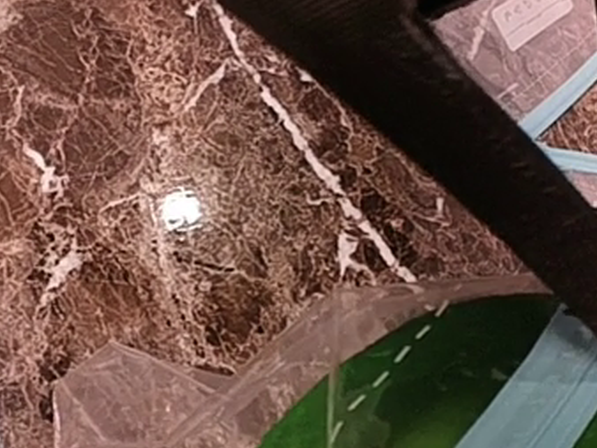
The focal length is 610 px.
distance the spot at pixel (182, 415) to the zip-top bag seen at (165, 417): 0.7 cm
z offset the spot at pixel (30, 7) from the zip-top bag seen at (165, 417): 6.4 cm
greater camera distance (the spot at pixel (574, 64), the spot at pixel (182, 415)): the spot at pixel (574, 64)
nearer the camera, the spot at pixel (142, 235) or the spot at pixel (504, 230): the spot at pixel (504, 230)
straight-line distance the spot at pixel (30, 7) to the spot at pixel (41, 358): 18.5 cm
